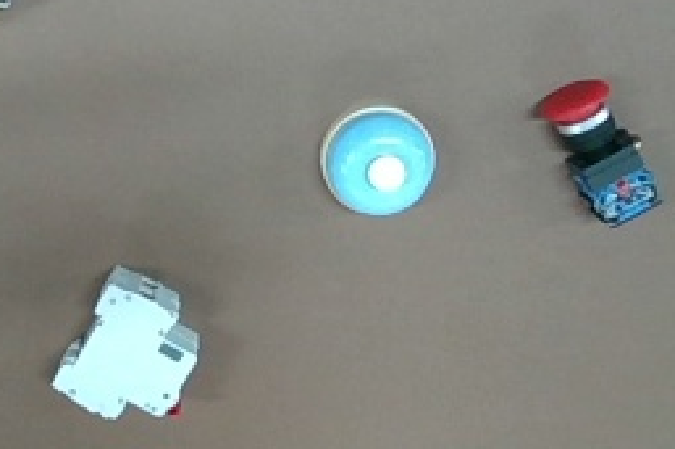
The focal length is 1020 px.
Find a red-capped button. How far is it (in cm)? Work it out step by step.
Position in the image: (573, 101)
Edge pixels: (539, 114), (609, 91)
Size in pixels = √((609 - 539)² + (114 - 91)²) = 74 px
True size ≈ 3.8 cm
Depth = focal length · true size / size in pixels = 1020 · 3.8 / 74 = 52.4 cm
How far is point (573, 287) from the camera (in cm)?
60.6
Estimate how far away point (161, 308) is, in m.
0.58
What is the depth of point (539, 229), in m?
0.60
